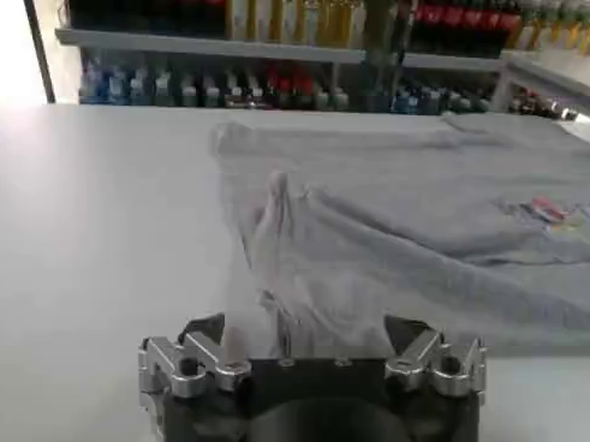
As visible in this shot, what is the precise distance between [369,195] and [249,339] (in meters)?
0.203

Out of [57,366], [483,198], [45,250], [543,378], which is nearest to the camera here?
[57,366]

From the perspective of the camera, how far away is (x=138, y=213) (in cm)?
31.5

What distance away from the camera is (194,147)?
421 mm

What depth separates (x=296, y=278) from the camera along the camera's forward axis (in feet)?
0.892

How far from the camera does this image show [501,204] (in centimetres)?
39.8

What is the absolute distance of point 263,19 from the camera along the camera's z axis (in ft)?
3.782

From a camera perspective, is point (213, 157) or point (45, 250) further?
point (213, 157)

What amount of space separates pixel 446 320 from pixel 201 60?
4.348 feet

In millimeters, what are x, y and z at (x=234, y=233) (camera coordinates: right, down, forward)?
(-47, 10, 308)

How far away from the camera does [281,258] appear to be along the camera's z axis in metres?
0.288

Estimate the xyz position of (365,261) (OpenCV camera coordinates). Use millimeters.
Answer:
(53, 30, 299)

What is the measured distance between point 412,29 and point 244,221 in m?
1.228

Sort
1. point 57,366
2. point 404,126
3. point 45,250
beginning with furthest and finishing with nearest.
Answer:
point 404,126 > point 45,250 > point 57,366

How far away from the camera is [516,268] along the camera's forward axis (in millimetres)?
318

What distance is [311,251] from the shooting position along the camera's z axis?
300mm

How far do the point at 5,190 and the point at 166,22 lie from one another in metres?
0.960

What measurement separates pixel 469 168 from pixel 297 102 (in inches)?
36.19

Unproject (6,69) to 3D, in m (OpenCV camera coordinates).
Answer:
(-1.173, -0.618, 1.574)

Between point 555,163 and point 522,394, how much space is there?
0.387 meters

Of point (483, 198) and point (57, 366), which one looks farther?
point (483, 198)

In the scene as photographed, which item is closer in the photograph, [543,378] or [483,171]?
[543,378]

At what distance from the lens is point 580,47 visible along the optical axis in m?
1.450
